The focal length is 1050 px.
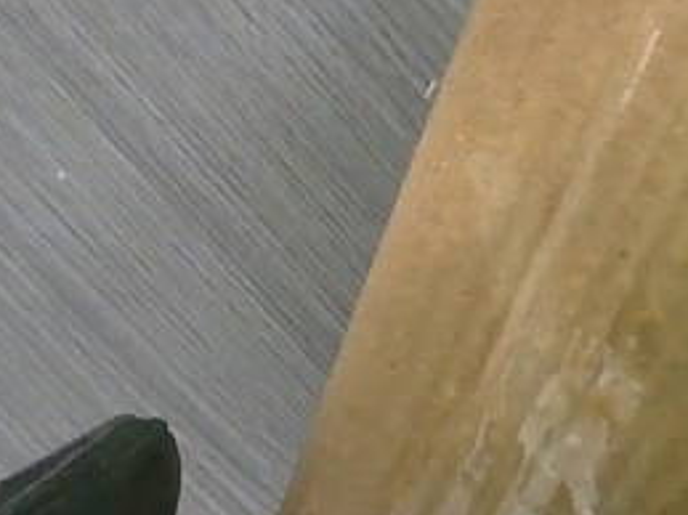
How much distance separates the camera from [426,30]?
199mm

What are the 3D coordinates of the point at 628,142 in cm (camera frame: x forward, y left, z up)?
(10.1, -2.8, 1.1)

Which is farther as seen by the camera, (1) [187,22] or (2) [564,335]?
(1) [187,22]

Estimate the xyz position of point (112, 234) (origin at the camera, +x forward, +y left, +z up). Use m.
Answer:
(0.237, 0.049, 0.005)

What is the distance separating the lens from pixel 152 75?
8.72 inches

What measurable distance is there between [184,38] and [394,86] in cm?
4.4

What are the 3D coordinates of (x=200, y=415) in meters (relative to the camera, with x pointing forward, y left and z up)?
(0.246, 0.032, -0.037)

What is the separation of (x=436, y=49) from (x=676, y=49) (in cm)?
10.5

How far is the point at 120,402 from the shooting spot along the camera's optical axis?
9.91 inches

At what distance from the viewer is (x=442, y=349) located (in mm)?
114

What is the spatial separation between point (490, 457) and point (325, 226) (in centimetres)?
10.9

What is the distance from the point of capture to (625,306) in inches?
4.17

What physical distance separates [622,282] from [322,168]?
0.383ft

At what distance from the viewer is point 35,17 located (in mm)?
226

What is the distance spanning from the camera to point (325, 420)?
126 millimetres

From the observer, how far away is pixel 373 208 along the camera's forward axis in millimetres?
215

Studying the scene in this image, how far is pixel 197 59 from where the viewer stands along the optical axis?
21.7cm

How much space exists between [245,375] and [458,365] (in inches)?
5.10

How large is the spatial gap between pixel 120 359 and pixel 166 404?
0.048 ft
